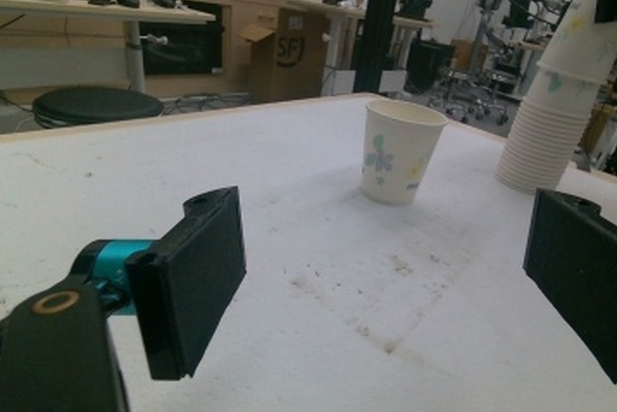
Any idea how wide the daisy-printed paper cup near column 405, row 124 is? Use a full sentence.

The width across the daisy-printed paper cup near column 405, row 124 works out to 2.4 inches.

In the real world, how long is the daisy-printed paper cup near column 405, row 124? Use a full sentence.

The true length of the daisy-printed paper cup near column 405, row 124, not its pixel size, is 3.8 inches.

